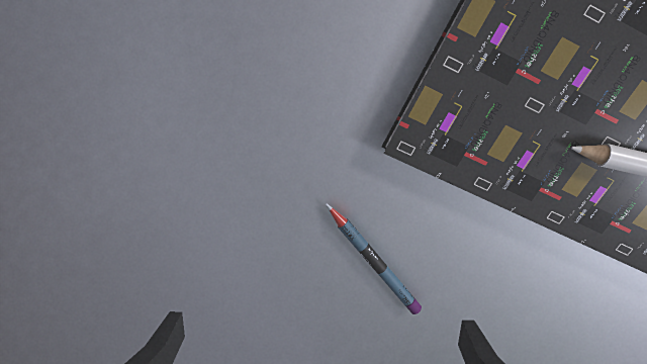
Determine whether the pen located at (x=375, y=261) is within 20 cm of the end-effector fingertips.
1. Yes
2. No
1.
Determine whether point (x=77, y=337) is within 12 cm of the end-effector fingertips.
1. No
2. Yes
1.
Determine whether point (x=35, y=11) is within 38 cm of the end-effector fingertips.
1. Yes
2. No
1.
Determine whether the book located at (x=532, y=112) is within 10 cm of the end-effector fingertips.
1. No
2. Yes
1.
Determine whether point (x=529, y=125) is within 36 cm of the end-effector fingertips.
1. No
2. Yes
2.
